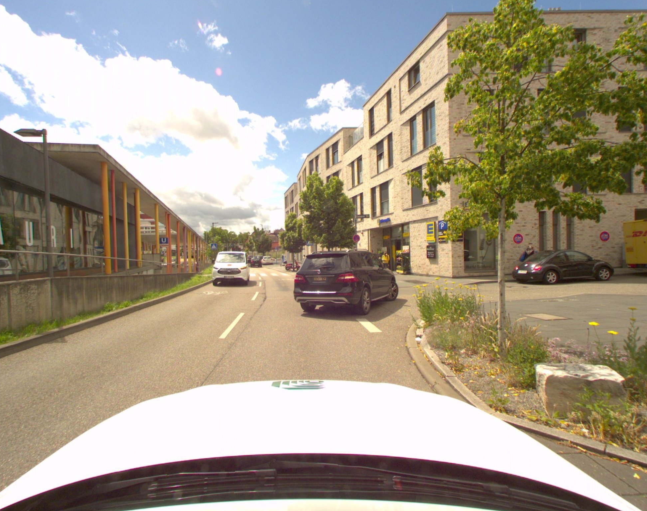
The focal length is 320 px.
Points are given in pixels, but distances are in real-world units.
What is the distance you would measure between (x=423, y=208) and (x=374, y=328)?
15586 mm

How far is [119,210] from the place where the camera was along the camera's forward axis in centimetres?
1946

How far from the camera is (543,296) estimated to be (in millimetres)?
11506

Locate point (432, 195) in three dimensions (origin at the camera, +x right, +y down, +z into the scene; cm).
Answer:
(138, -76, 431)

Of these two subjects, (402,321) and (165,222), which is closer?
(402,321)

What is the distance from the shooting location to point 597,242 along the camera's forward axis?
19.6 metres

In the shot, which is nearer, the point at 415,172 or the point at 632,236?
the point at 415,172

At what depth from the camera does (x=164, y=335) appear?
6.10m

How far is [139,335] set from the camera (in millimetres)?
6119

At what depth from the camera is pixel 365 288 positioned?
28.7 feet

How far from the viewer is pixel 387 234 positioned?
95.2 feet

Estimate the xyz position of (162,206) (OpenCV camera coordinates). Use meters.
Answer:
(-14.58, -4.39, 27.71)

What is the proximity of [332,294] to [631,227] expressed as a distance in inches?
696

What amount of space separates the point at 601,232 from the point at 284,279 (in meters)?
18.9

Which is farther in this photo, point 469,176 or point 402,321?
point 402,321

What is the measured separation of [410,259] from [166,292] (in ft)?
52.5

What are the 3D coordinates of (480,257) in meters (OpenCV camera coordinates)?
(8.70, 0.14, 19.07)

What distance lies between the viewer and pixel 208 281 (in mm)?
18552

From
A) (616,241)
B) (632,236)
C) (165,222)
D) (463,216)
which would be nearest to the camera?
(463,216)

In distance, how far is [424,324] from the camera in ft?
21.9

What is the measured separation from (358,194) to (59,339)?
27355 mm

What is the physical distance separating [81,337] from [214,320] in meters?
2.86

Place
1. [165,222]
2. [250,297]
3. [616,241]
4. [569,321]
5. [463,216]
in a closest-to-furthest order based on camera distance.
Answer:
[463,216] → [569,321] → [250,297] → [616,241] → [165,222]
